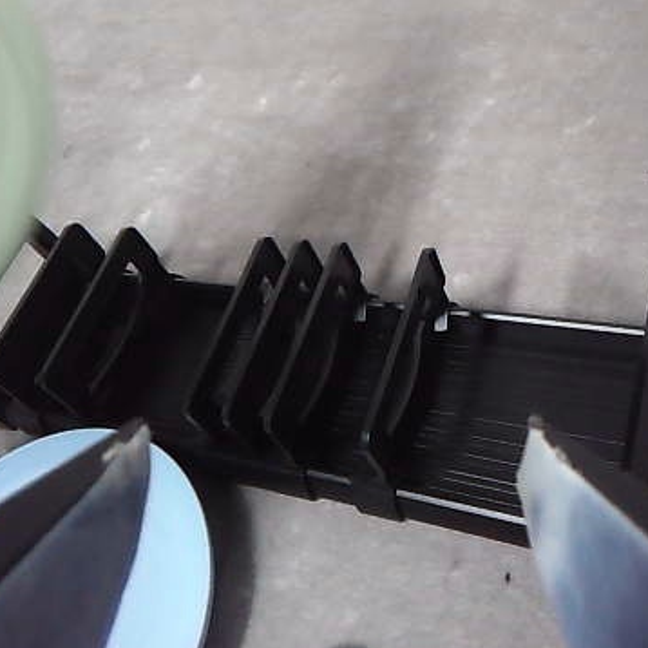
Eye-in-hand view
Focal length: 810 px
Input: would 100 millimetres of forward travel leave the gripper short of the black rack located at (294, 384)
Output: Yes.
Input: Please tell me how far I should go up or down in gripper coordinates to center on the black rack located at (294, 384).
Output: 109 millimetres down.
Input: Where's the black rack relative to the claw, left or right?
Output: Left.
